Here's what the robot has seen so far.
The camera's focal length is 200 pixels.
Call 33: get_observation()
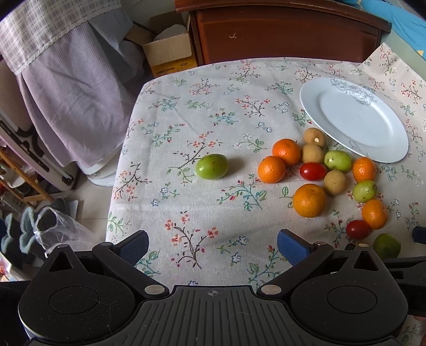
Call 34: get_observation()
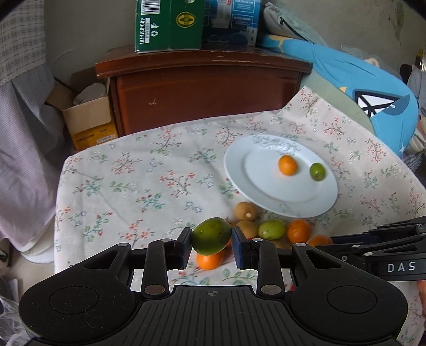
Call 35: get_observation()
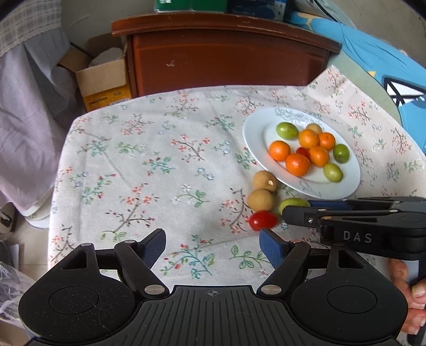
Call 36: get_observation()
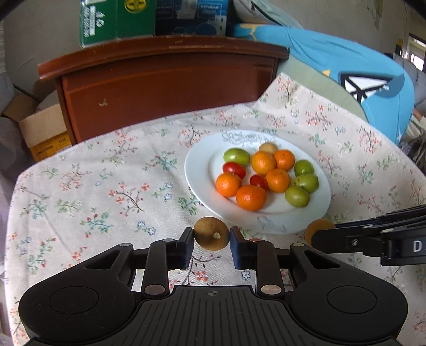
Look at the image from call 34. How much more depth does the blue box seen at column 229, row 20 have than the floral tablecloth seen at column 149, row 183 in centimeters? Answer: Something like 14.8cm.
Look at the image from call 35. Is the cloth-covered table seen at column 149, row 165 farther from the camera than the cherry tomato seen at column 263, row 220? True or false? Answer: true
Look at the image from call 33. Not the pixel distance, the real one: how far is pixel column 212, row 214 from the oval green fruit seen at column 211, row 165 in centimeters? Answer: It's about 5.0cm.
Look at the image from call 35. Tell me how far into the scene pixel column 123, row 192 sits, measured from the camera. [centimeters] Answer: Close to 21.4cm.
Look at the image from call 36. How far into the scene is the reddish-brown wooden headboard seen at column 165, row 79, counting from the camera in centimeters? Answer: About 29.5cm.
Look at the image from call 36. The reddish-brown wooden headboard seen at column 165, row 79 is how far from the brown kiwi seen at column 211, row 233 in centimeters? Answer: Looks like 27.2cm.
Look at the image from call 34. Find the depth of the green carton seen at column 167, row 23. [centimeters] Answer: Maybe 23.7cm.
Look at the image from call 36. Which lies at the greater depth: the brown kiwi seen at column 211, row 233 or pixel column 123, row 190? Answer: I think pixel column 123, row 190.
